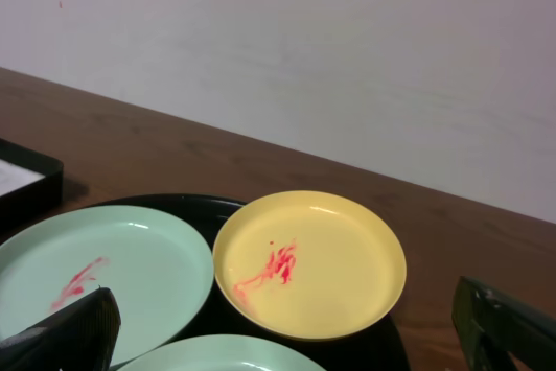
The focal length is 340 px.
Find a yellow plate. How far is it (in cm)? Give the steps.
Pixel: (309, 260)
Edge pixels: (215, 265), (404, 265)
Span in pixels = 404 - 215 = 189 px
Physical span ≈ 18.1 cm
Distance from the camera = focal length × physical span / span in pixels = 340 × 18.1 / 189 = 32.6 cm
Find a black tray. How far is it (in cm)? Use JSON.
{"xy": [367, 353], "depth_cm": 27.9}
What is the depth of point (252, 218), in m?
0.38
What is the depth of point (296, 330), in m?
0.28
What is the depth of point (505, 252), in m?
0.46
